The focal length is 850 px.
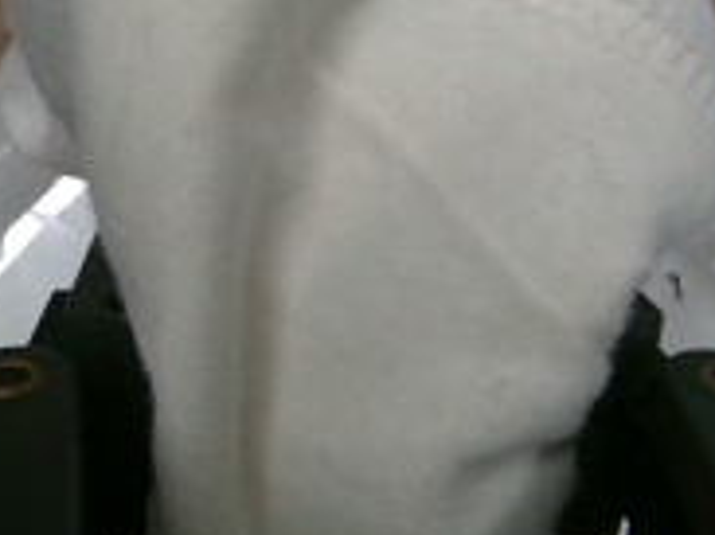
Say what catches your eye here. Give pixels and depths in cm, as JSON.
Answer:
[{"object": "white sock", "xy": [377, 169], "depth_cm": 6.6}]

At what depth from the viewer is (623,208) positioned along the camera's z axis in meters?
0.069

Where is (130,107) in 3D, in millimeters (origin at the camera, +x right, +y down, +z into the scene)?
(-17, -12, 61)

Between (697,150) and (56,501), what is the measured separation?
56 millimetres

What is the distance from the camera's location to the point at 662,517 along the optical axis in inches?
3.03

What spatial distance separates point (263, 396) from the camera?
70 mm

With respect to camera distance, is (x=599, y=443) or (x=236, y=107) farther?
(x=599, y=443)

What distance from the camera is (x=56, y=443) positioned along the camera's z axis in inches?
2.56

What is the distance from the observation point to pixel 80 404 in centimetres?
7.2

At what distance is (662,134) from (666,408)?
0.081ft

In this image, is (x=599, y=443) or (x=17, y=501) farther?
(x=599, y=443)

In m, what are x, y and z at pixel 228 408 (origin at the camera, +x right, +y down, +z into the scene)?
(-0.011, 0.011, 0.069)

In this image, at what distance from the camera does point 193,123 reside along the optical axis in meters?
0.061

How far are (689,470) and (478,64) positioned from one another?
3.7cm

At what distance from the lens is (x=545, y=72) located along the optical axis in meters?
0.066

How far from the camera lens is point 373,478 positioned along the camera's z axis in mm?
70
